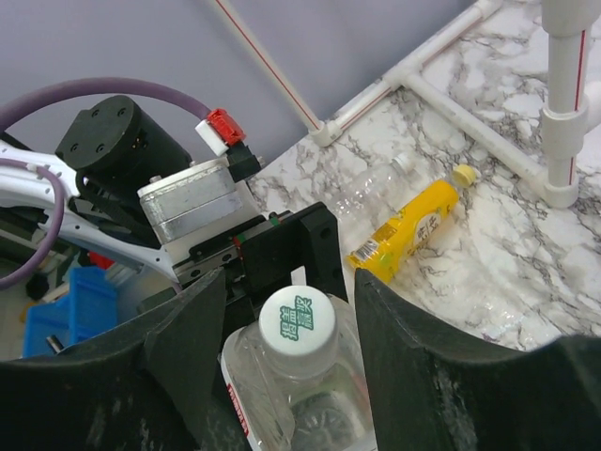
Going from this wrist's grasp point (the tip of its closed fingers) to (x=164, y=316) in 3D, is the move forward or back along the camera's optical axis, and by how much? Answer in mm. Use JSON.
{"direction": "back", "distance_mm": 54}

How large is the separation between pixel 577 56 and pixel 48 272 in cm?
325.9

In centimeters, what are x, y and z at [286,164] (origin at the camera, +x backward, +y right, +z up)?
(-76.5, -3.4, 13.1)

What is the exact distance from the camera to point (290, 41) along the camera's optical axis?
667mm

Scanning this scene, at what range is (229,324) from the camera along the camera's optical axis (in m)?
0.227

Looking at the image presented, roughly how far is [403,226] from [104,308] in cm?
68.6

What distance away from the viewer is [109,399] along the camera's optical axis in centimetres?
6.1

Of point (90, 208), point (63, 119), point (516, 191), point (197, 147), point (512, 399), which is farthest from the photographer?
point (197, 147)

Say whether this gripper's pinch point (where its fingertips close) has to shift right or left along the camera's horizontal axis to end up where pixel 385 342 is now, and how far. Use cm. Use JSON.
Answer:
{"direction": "right", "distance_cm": 2.6}

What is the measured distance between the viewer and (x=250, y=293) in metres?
0.231

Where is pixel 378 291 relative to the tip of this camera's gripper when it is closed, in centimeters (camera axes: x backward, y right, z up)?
(3.8, 2.9, 0.0)

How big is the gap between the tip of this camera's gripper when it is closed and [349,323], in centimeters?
5.9

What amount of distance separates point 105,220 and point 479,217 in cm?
44.7

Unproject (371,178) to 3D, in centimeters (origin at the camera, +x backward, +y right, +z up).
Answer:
(-56.4, 10.4, 7.7)

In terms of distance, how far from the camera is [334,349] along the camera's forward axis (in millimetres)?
143

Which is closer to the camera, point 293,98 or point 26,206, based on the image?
point 26,206

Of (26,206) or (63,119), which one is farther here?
(63,119)

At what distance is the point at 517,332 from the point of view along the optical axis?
1.356 ft

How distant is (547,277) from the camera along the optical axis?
16.63 inches

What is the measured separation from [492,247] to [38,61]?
703mm

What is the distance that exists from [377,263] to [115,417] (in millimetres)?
420

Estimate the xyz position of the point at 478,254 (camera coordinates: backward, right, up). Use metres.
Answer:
(-0.476, 0.228, -0.034)

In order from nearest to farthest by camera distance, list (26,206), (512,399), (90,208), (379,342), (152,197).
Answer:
(512,399) → (379,342) → (152,197) → (90,208) → (26,206)

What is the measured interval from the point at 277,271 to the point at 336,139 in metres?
0.524

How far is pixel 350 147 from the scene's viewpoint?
2.259 ft

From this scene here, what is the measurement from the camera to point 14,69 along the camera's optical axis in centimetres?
54.2

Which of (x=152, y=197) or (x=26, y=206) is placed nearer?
(x=152, y=197)
